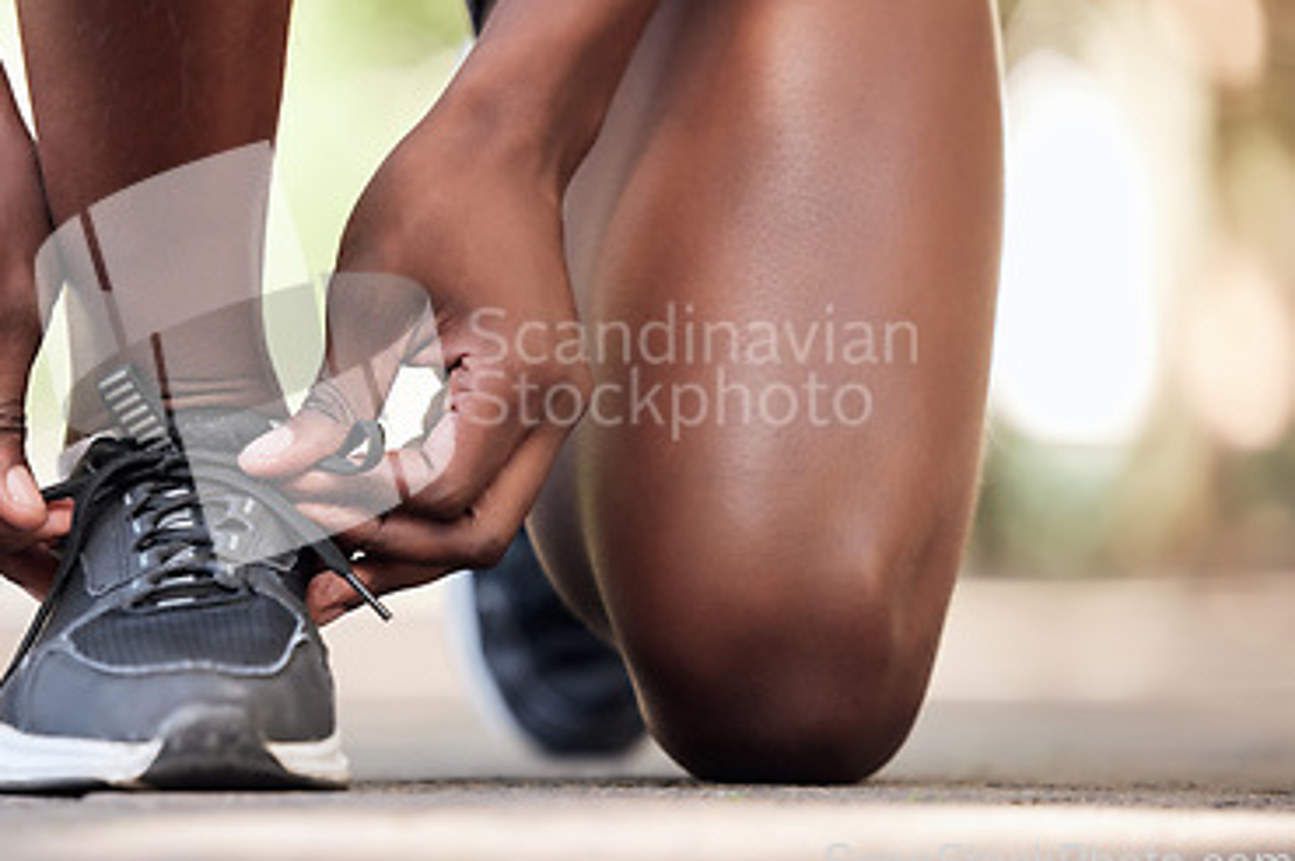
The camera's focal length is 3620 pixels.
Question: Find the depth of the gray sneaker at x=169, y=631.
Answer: Approx. 107 cm.

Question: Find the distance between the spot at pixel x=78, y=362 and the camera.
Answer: Approx. 119 cm.

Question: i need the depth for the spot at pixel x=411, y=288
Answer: Approx. 110 cm.

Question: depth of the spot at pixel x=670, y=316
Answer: Approx. 130 cm.

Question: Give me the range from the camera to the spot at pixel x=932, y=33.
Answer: Approx. 133 cm.

